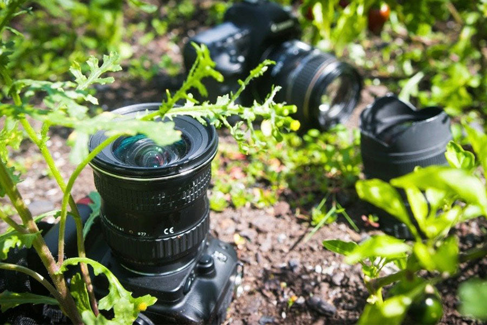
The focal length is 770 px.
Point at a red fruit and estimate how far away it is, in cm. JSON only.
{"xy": [378, 18], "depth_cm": 89.2}
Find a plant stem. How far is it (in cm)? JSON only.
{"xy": [72, 207], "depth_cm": 52.1}
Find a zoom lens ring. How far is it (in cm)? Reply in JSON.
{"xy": [153, 196], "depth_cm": 50.7}
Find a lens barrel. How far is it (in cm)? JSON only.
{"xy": [156, 194], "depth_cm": 50.6}
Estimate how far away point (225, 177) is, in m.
0.797
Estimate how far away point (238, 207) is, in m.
0.755
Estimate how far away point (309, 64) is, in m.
0.825
